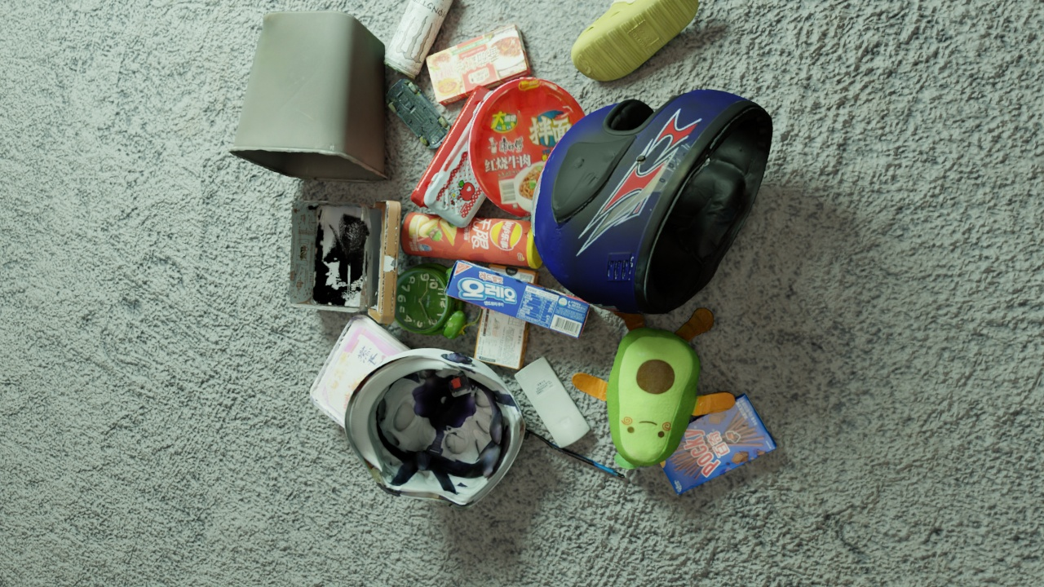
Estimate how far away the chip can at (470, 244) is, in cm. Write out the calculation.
Opposite edges: (401, 230), (535, 245)
True size across the line of sight ~ 20.5 cm
Size in the image = sqrt((535 - 401)**2 + (245 - 230)**2) = 135 px
Focal length ~ 750 px
Distance from the camera = focal length * true size / size in the image = 750 * 20.5 / 135 = 113.9 cm
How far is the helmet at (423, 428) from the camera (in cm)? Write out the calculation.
Opposite edges: (344, 426), (523, 426)
True size across the line of sight ~ 26.7 cm
Size in the image = 523 - 344 = 179 px
Distance from the camera = focal length * true size / size in the image = 750 * 26.7 / 179 = 111.9 cm
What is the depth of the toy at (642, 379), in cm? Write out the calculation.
Opposite edges: (586, 393), (731, 393)
True size across the line of sight ~ 20.5 cm
Size in the image = 731 - 586 = 145 px
Distance from the camera = focal length * true size / size in the image = 750 * 20.5 / 145 = 106.0 cm
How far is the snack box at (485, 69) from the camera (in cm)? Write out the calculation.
Opposite edges: (430, 81), (525, 47)
True size across the line of sight ~ 15.5 cm
Size in the image = sqrt((525 - 430)**2 + (81 - 47)**2) = 101 px
Distance from the camera = focal length * true size / size in the image = 750 * 15.5 / 101 = 115.1 cm
